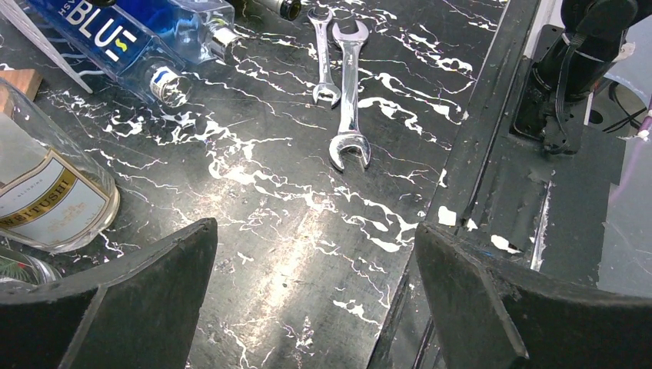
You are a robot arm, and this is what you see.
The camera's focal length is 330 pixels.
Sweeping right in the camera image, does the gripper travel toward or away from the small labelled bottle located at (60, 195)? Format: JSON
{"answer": "away from"}
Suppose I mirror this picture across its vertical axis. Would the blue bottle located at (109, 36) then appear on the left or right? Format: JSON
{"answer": "right"}
